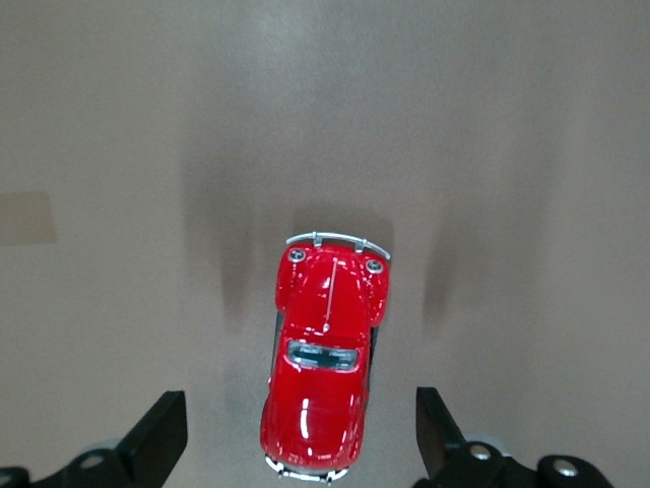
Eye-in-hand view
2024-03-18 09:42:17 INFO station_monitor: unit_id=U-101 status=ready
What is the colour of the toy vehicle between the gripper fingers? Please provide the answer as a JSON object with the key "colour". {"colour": "red"}
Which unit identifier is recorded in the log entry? U-101
Find the depth of the red beetle toy at (322, 357). Measure in mm. Digits only. 137
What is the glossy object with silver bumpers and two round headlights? A toy car
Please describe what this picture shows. The picture shows a red toy car on a plain greyish surface, viewed from above, with two black gripper fingers visible at the lower edge.
What's the depth to the surface at (407, 226)? Measure in mm. Digits only. 161
